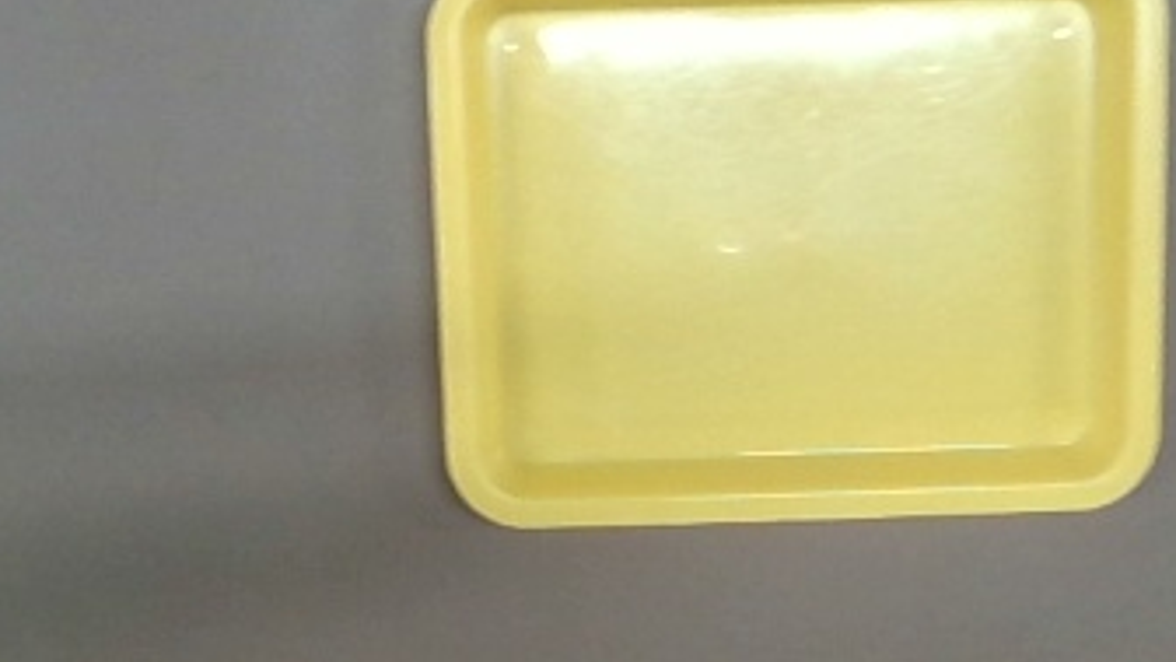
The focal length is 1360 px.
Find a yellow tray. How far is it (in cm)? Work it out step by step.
Position in the image: (799, 488)
Edges: (435, 245), (1166, 221)
Apparent span = √((1166 − 435)² + (245 − 221)²) = 731 px
True span ≈ 33.5 cm
Depth = focal length × true span ÷ apparent span = 1360 × 33.5 ÷ 731 = 62.3 cm
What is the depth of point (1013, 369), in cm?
65.3
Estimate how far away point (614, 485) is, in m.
0.647
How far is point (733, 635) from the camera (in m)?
0.669
